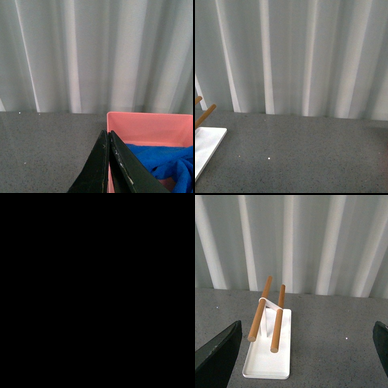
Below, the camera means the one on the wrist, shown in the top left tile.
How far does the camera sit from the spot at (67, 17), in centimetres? 47.0
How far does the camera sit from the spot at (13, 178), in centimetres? 38.0
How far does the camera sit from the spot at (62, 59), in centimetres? 55.5
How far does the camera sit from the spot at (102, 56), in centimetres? 54.1
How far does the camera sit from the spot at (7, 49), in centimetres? 53.6
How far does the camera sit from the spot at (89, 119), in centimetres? 60.0
